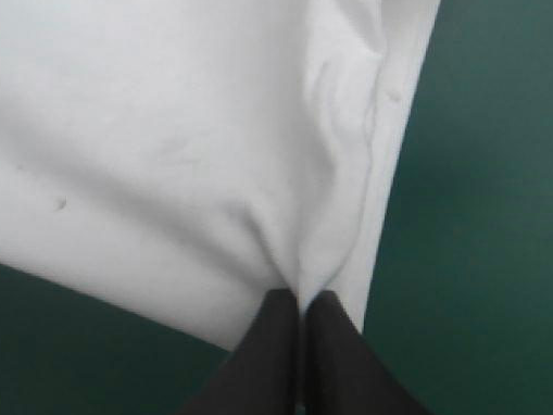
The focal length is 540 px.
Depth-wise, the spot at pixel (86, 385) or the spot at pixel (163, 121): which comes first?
the spot at pixel (163, 121)
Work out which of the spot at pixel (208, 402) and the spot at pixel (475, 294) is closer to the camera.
the spot at pixel (208, 402)
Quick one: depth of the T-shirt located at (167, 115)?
6.1 in
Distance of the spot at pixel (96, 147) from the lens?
6.2 in
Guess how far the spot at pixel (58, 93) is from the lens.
6.2 in
